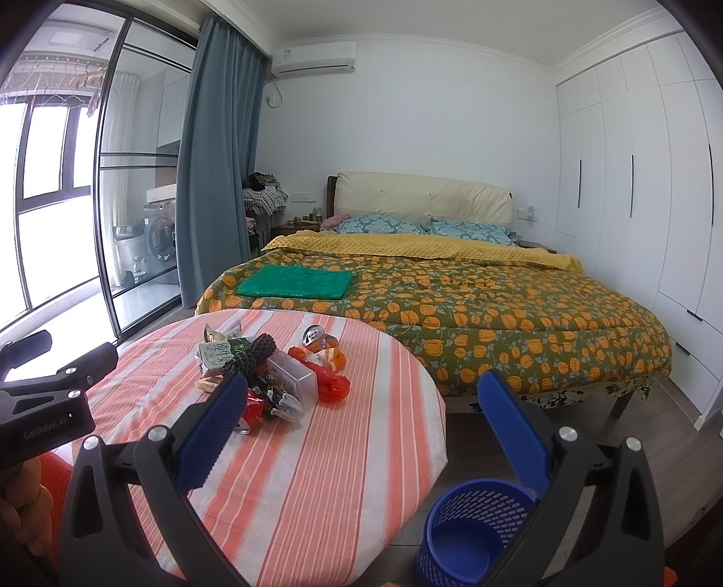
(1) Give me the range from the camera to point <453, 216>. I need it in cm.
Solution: 231.8 centimetres
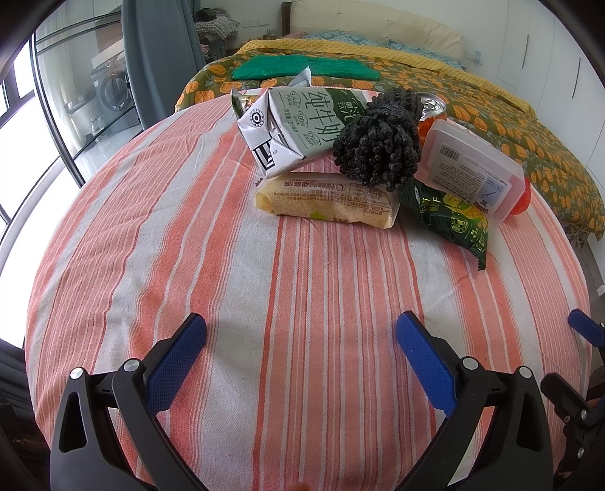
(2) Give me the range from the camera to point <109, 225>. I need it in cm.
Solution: 15.4 centimetres
